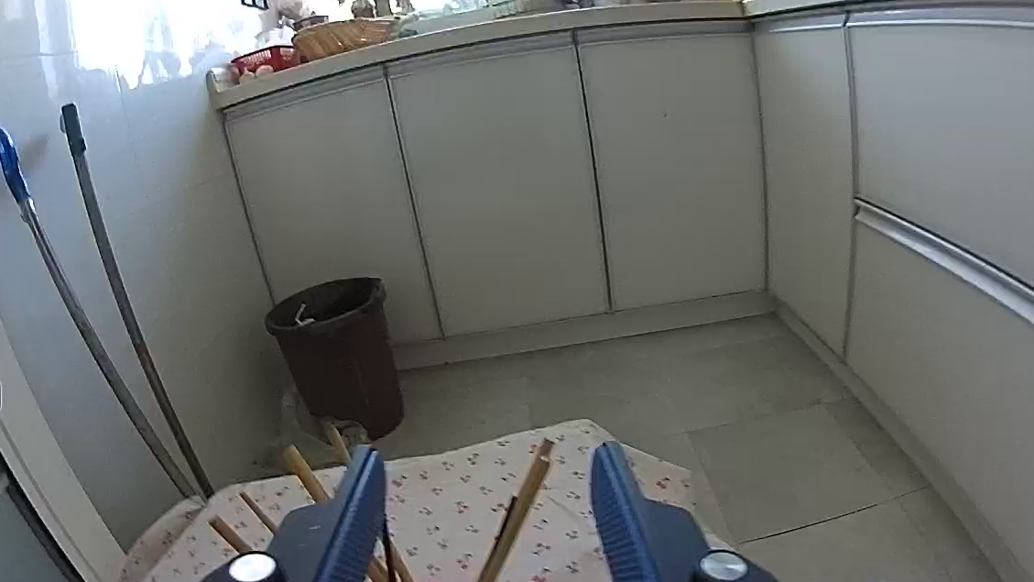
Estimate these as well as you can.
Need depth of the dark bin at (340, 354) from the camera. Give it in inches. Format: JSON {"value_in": 41.7}
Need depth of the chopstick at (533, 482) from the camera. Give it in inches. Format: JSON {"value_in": 12.6}
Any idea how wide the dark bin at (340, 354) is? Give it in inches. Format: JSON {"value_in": 8.4}
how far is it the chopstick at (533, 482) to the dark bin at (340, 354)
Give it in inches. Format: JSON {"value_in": 31.6}
